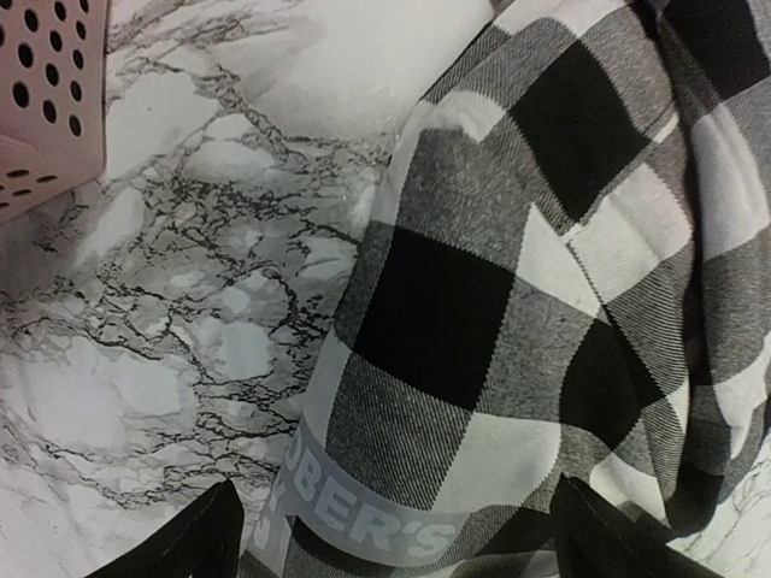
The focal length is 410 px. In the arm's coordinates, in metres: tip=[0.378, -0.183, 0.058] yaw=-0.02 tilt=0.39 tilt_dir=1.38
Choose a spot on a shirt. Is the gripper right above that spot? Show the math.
Shirt: pixel (506, 302)
Where the gripper would land: (394, 488)
Error right in the picture: about 0.029 m
Error up in the picture: about 0.051 m
Picture right, in the arm's axes = (cos(yaw), sin(yaw)) = (cos(-0.02), sin(-0.02)) = (1.000, -0.020)
Picture up, in the arm's axes = (-sin(yaw), cos(yaw)) = (0.020, 1.000)
Move = error right * picture right + error up * picture up = 0.029 * (1.000, -0.020) + 0.051 * (0.020, 1.000) = (0.030, 0.050) m
Goal = tip + move = (0.378, -0.183) + (0.030, 0.050) = (0.408, -0.133) m
Length of the move = sqrt(0.030^2 + 0.050^2) = 0.058 m
Lined up (within 0.02 m)? 0.058 >= 0.02, so no
